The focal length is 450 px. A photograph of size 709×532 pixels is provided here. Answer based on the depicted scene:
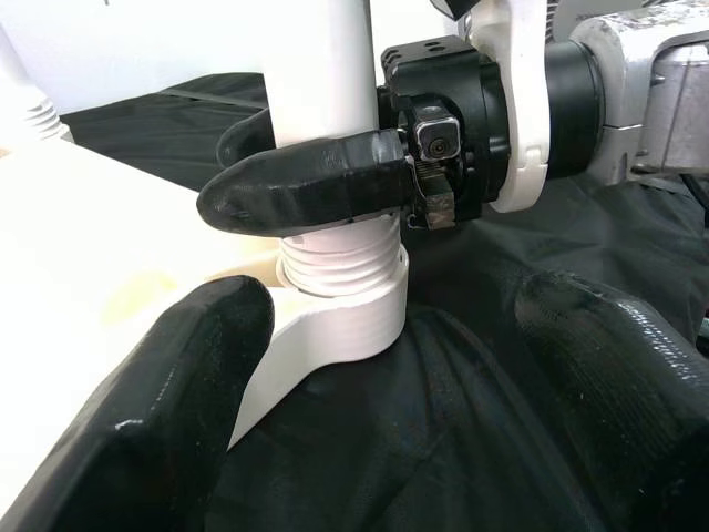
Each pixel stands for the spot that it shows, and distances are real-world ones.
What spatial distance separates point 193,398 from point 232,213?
79mm

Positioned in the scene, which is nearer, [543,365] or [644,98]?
[543,365]

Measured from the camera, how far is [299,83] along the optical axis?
13.0 centimetres

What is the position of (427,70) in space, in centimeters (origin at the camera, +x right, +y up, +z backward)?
(2.0, 5.6, -13.0)

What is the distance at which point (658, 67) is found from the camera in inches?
5.25

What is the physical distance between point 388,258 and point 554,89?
8.0 cm

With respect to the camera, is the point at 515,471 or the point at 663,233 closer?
the point at 515,471

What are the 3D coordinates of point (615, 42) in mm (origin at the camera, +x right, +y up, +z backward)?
(75, 65, -132)

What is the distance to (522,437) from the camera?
0.158m

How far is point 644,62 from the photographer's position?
0.426 feet

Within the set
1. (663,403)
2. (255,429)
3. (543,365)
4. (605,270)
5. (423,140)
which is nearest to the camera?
(663,403)

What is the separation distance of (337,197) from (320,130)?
23mm

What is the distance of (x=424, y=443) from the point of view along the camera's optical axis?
15.9cm

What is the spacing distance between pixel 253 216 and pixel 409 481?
0.099 metres

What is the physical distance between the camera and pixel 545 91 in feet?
0.418

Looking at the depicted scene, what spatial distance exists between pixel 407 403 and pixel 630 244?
0.161m

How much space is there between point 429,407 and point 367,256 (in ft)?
0.204

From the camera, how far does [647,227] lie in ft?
0.842

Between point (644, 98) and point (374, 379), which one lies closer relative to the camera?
point (644, 98)

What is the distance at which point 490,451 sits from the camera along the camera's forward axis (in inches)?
6.08

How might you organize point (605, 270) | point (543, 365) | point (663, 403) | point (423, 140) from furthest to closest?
point (605, 270) > point (423, 140) > point (543, 365) > point (663, 403)

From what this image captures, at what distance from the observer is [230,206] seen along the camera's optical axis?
0.132 m

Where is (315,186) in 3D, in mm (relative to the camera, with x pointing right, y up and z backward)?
(-12, 21, -124)
